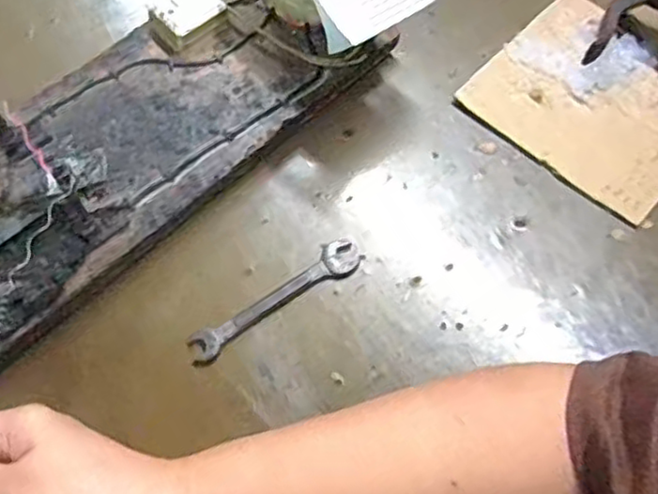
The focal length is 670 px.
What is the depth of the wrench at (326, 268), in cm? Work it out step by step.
Edges: (191, 352), (358, 247)
Physical span across the line of sight ≈ 13.1 cm
Apparent span = √((358 - 191)² + (352 - 247)²) = 197 px
Distance = focal length × physical span / apparent span = 670 × 13.1 / 197 = 44.6 cm
